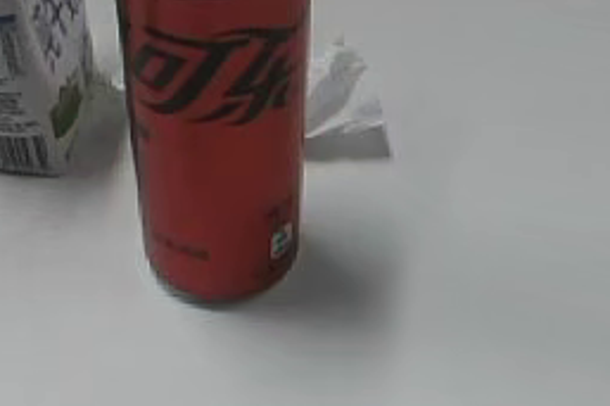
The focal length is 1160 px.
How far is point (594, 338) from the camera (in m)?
0.413
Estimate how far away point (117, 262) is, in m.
0.417
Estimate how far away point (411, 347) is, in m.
0.404
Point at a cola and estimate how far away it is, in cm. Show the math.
Location: (217, 74)
Endpoints: (124, 77), (307, 77)
Size in pixels = 307 - 124 = 183 px
Physical size ~ 5.4 cm
Distance from the camera = focal length * physical size / size in pixels = 1160 * 5.4 / 183 = 34.2 cm
